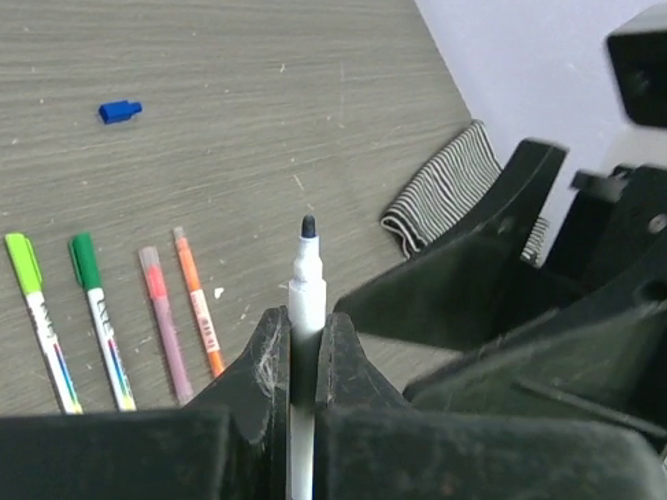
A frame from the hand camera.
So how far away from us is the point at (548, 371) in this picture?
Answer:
0.159 meters.
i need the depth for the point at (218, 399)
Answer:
0.085 meters.
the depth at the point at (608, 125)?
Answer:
0.738 meters.
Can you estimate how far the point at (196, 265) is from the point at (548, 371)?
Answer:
0.319 meters.
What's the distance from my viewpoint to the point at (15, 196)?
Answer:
0.356 meters.
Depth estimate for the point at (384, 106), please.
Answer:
0.670 meters.
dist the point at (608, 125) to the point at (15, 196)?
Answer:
0.713 meters.
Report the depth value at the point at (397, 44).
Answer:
0.743 meters.
